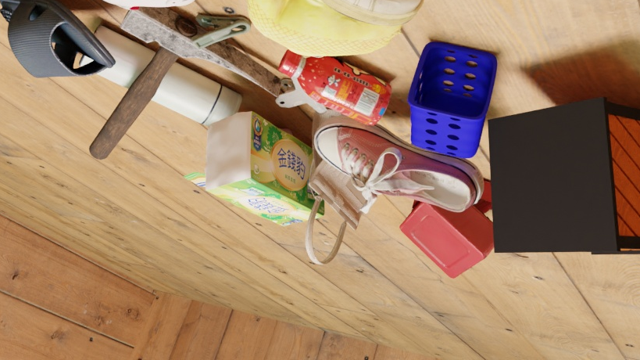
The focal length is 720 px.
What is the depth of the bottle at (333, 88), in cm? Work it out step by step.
Edge pixels: (277, 68), (391, 92)
Actual span parallel to the image plane ~ 14.3 cm
Span in pixels = sqrt((391 - 277)**2 + (92 - 68)**2) = 116 px
Distance from the camera = focal length * actual span / span in pixels = 720 * 14.3 / 116 = 88.8 cm
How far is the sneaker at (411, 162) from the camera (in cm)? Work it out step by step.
Edge pixels: (313, 136), (478, 200)
Actual span parallel to the image plane ~ 22.0 cm
Span in pixels = sqrt((478 - 313)**2 + (200 - 136)**2) = 177 px
Distance from the camera = focal length * actual span / span in pixels = 720 * 22.0 / 177 = 89.5 cm
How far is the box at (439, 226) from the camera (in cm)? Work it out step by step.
Edge pixels: (488, 180), (451, 277)
Actual span parallel to the image plane ~ 16.2 cm
Span in pixels = sqrt((488 - 451)**2 + (277 - 180)**2) = 104 px
Distance from the camera = focal length * actual span / span in pixels = 720 * 16.2 / 104 = 112.2 cm
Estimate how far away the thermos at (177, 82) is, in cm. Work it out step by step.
Edge pixels: (96, 36), (240, 107)
Actual span parallel to the image plane ~ 23.2 cm
Span in pixels = sqrt((240 - 96)**2 + (107 - 36)**2) = 161 px
Distance from the camera = focal length * actual span / span in pixels = 720 * 23.2 / 161 = 103.8 cm
